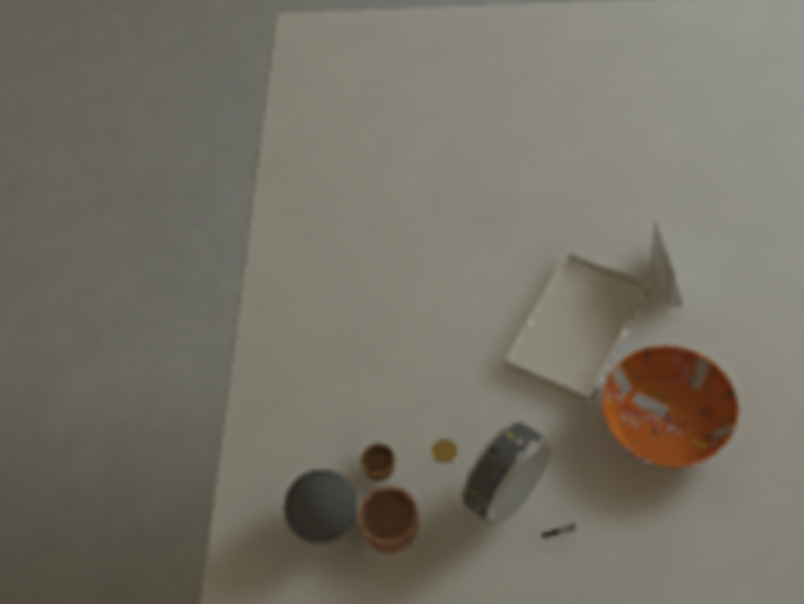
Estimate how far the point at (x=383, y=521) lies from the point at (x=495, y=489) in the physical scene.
roughly 0.121 m
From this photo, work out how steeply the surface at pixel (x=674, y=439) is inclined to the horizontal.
roughly 0 deg
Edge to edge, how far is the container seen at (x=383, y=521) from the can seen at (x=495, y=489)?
roughly 0.039 m
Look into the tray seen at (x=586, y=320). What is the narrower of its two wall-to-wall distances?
roughly 0.082 m
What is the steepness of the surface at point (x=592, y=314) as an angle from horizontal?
roughly 0 deg
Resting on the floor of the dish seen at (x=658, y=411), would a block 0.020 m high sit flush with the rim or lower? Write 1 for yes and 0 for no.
1
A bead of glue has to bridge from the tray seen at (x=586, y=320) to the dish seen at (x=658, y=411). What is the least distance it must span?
roughly 0.017 m
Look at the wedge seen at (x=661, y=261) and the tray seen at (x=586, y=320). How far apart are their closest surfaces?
roughly 0.013 m
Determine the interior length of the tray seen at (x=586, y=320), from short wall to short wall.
roughly 0.134 m
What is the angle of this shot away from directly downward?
roughly 34 deg
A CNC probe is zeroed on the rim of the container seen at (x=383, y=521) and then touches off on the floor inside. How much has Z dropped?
roughly 0.022 m
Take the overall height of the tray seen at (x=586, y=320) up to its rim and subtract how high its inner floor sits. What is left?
roughly 0.010 m
